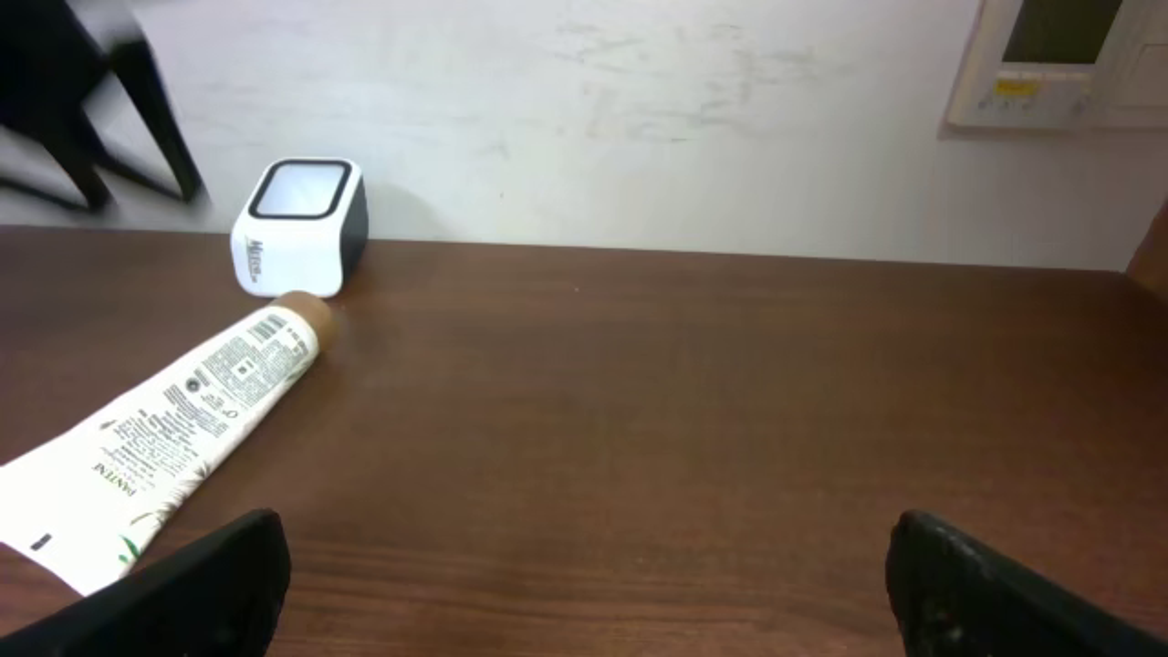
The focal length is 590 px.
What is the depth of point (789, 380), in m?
0.428
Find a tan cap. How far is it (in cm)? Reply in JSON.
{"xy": [305, 303], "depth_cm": 40.0}
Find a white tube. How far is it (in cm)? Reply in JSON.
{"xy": [95, 490], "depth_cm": 27.2}
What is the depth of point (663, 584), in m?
0.278
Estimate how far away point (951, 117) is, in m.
0.551
